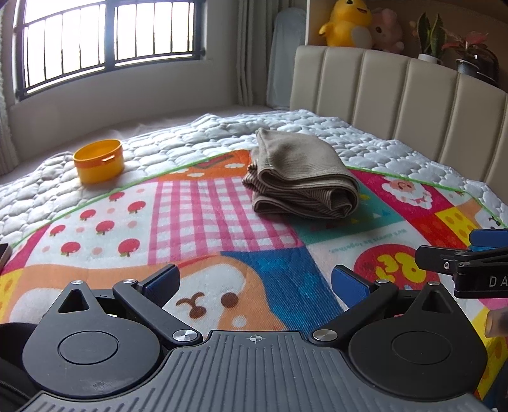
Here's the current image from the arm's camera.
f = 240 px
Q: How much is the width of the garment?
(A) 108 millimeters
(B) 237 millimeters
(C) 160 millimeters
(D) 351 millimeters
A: (C)
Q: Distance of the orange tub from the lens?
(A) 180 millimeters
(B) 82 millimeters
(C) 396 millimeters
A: (C)
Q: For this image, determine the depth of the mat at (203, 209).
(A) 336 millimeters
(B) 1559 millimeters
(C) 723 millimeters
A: (A)
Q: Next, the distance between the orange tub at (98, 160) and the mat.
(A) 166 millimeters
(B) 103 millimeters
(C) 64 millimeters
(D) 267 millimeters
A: (D)
